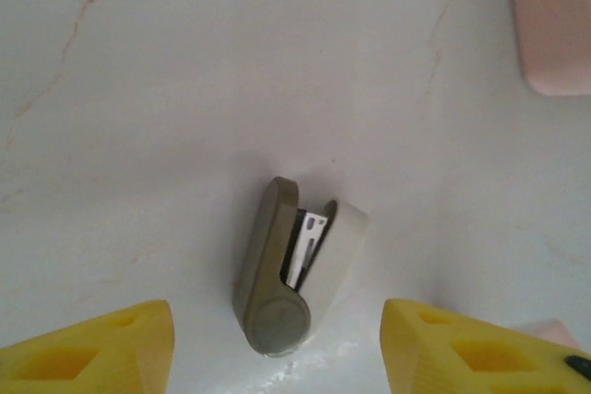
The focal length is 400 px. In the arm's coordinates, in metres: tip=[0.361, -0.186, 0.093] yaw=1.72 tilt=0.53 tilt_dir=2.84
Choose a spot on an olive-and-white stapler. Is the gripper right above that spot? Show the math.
Olive-and-white stapler: at (290, 265)
Spot straight below the gripper: (231, 259)
Error right in the picture ≈ 0.019 m
Error up in the picture ≈ 0.001 m
Picture right, in the arm's axes = (cos(yaw), sin(yaw)) = (cos(1.72), sin(1.72)) = (-0.149, 0.989)
Picture up, in the arm's axes = (-sin(yaw), cos(yaw)) = (-0.989, -0.149)
Move = error right * picture right + error up * picture up = 0.019 * (-0.149, 0.989) + 0.001 * (-0.989, -0.149) = (-0.004, 0.019) m
Goal = tip + move = (0.361, -0.186) + (-0.004, 0.019) = (0.357, -0.167) m
Length of the move = sqrt((-0.004)^2 + 0.019^2) = 0.019 m
Lined up (within 0.02 m)? 0.019 < 0.02, so yes
